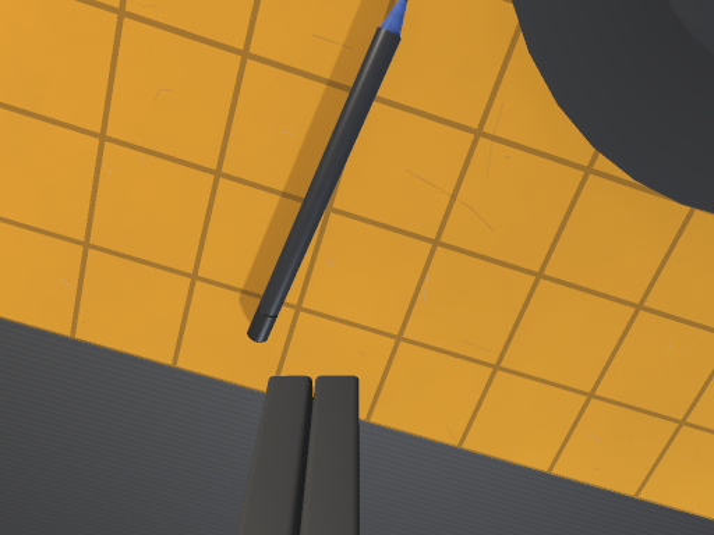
camera to the pen at x=329, y=170 distance pls
A rough figure will do.
The camera is 18cm from the pen at x=329, y=170.
How far off is point x=618, y=513 from whoever took this picture? A rough figure will do.
Around 142cm.
How far away does point x=702, y=312 sit from the point where this was shot? A rough figure will do.
About 20cm.
Tell me the distance from the viewpoint to point x=342, y=305. A rough figure will do.
Point x=342, y=305 sits about 21cm away.
Roughly how far is point x=17, y=386 from the pen at x=329, y=170 in the actual scene? A rough figure will do.
Roughly 148cm in a straight line.
